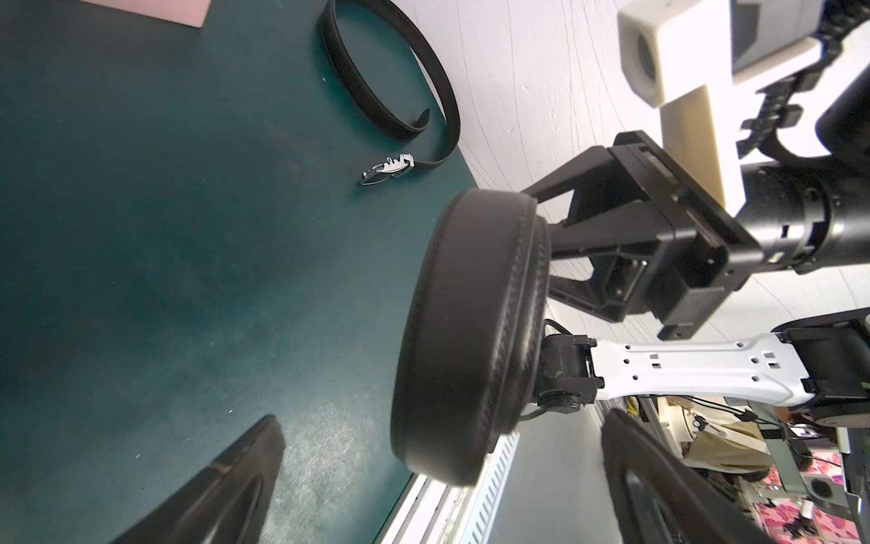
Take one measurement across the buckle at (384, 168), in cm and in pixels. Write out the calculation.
Physical size ≈ 7.5 cm
Opposite edges: (362, 176), (413, 160)
Apparent size = √((413 − 362)² + (176 − 160)²) = 53 px
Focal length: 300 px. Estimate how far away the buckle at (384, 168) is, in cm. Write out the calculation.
Depth = focal length × physical size / apparent size = 300 × 7.5 / 53 = 42.5 cm
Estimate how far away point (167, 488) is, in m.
0.189
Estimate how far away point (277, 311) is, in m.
0.269
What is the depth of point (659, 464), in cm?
7.2
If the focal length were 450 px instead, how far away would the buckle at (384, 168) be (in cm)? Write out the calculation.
Depth = focal length × physical size / apparent size = 450 × 7.5 / 53 = 63.7 cm
